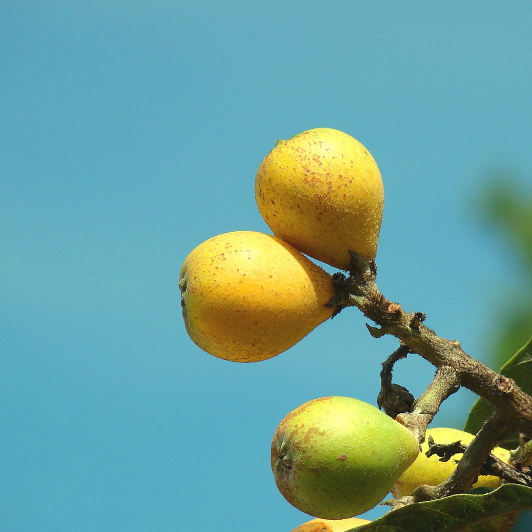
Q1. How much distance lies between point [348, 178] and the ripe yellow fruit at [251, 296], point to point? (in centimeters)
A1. roughly 4.5cm

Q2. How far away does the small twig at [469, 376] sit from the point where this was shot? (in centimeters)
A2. roughly 29.9cm

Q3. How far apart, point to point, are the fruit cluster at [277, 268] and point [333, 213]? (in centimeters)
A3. roughly 2.3cm

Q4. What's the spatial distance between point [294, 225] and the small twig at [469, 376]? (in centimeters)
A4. roughly 6.8cm

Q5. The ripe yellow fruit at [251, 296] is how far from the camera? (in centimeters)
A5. roughly 28.8cm

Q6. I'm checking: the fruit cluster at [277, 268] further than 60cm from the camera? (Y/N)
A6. N

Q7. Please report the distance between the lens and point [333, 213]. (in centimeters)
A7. roughly 30.0cm

